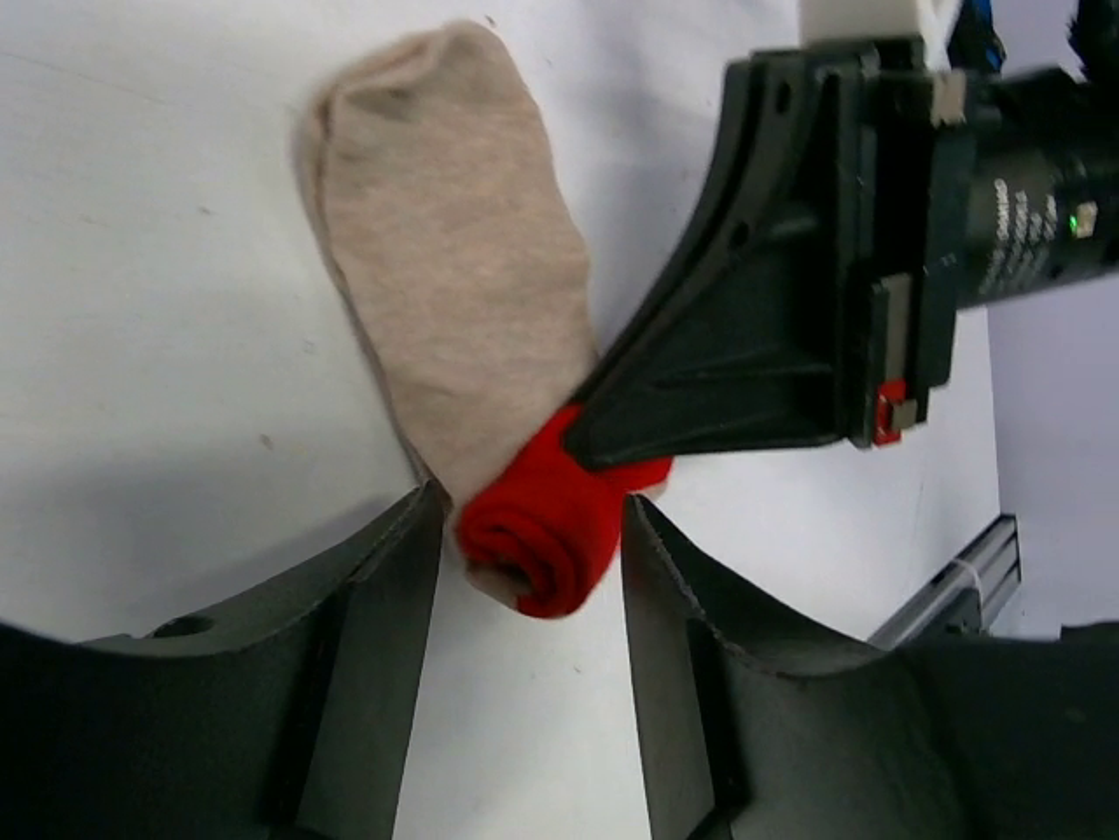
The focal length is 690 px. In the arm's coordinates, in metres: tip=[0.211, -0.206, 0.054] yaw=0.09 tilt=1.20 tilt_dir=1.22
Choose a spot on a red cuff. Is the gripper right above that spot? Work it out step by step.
Red cuff: pixel (546, 524)
Spot straight below the gripper: (406, 504)
Error right in the image ≈ 0.017 m
Error up in the image ≈ -0.005 m
Image right, in the arm's axes = (cos(yaw), sin(yaw)) = (cos(0.09), sin(0.09)) = (0.996, 0.090)
Image up, in the arm's axes = (-sin(yaw), cos(yaw)) = (-0.090, 0.996)
Move = error right * image right + error up * image up = 0.017 * (0.996, 0.090) + (-0.005) * (-0.090, 0.996) = (0.017, -0.003) m
Target = tip + move = (0.211, -0.206) + (0.017, -0.003) = (0.228, -0.209) m
Length of the move = sqrt(0.017^2 + (-0.003)^2) = 0.017 m
Lined up (within 0.02 m)? 0.017 < 0.02, so yes
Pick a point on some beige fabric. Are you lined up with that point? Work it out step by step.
Beige fabric: pixel (451, 244)
Spot straight below the gripper: (406, 504)
Error right in the image ≈ 0.005 m
Error up in the image ≈ 0.071 m
Image right, in the arm's axes = (cos(yaw), sin(yaw)) = (cos(0.09), sin(0.09)) = (0.996, 0.090)
Image up, in the arm's axes = (-sin(yaw), cos(yaw)) = (-0.090, 0.996)
Move = error right * image right + error up * image up = 0.005 * (0.996, 0.090) + 0.071 * (-0.090, 0.996) = (-0.001, 0.071) m
Target = tip + move = (0.211, -0.206) + (-0.001, 0.071) = (0.210, -0.135) m
Length of the move = sqrt((-0.001)^2 + 0.071^2) = 0.071 m
Lined up (within 0.02 m)? 0.071 >= 0.02, so no
